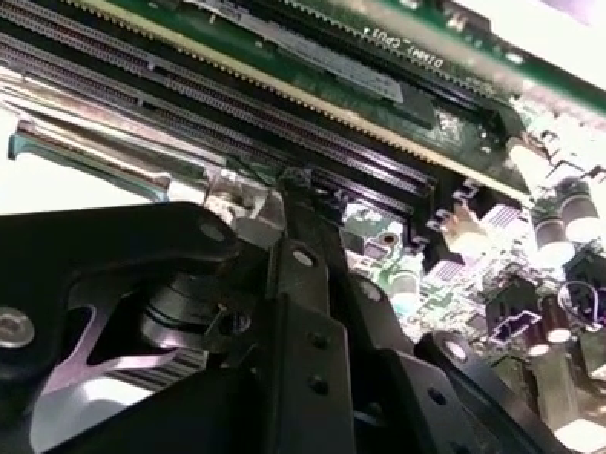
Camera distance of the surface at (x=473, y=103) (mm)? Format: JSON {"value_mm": 131}
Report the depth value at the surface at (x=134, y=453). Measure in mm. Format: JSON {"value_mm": 66}
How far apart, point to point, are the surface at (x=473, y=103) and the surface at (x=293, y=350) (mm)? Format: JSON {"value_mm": 73}
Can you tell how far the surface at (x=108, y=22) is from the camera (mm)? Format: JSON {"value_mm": 130}
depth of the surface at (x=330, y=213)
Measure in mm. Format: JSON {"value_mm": 152}
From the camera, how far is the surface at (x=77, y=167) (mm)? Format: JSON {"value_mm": 150}
